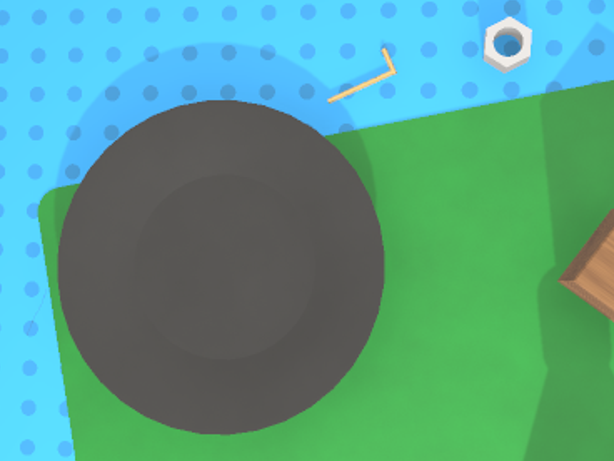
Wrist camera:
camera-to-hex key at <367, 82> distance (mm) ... 475
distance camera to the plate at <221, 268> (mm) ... 479
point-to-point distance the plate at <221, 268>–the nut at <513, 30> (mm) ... 220
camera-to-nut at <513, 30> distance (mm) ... 459
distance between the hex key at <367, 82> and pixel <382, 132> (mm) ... 31
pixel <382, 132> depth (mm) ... 474
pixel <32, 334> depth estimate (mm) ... 499
